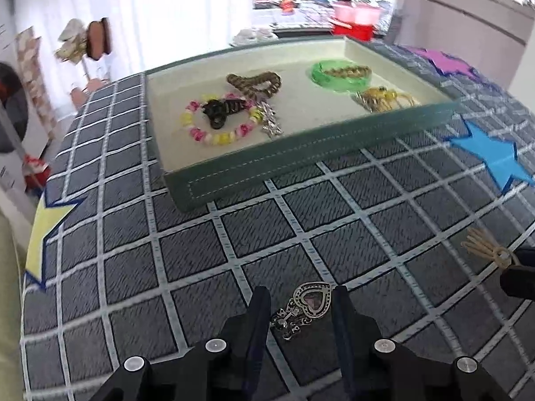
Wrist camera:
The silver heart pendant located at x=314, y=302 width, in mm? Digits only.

17

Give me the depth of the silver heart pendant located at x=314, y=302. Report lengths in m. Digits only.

0.14

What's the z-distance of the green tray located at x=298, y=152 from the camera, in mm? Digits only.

181

